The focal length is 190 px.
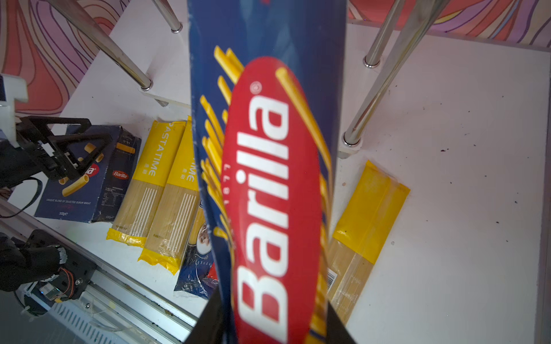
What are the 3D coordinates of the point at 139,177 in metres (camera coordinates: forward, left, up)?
(0.431, 0.278, -0.012)

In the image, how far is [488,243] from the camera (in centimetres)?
32.6

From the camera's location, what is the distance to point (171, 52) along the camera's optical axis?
1.518 ft

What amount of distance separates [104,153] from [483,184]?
0.749m

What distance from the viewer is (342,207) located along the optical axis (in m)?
0.378

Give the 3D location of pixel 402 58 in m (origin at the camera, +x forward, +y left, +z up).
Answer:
(0.173, -0.125, 0.095)

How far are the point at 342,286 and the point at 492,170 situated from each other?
1.117 ft

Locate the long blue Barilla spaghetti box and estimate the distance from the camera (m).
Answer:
(268, 179), 0.053 m

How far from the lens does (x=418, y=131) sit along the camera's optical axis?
391 millimetres

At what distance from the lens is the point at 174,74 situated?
1.454ft

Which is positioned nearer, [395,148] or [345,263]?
[345,263]

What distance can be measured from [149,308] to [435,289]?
0.522 metres

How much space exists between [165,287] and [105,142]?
290mm

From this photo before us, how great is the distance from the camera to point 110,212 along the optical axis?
0.408 metres

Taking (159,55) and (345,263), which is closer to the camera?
(345,263)

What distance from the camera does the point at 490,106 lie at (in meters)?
0.382

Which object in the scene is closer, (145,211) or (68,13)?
(68,13)

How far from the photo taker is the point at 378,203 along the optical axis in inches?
13.51
